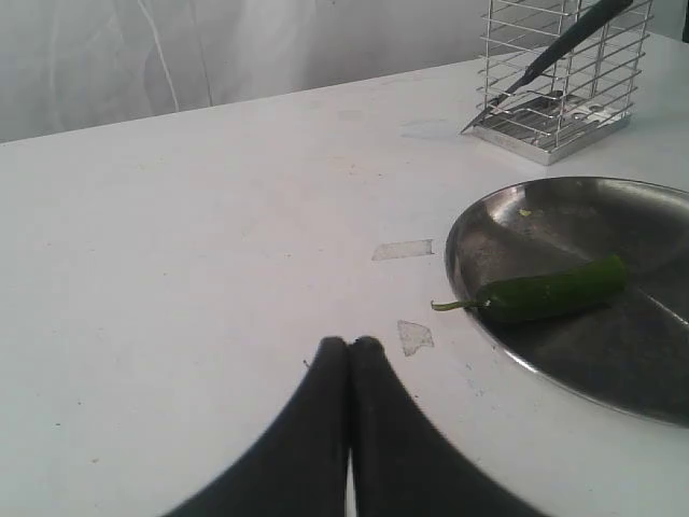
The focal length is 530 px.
**Please find the distance between the steel plate at pixel [620, 352] and the gripper's fingertips.**
My estimate: 0.266 m.

**gap between jaw tips and the vegetable at pixel [528, 298]?**
roughly 0.245 m

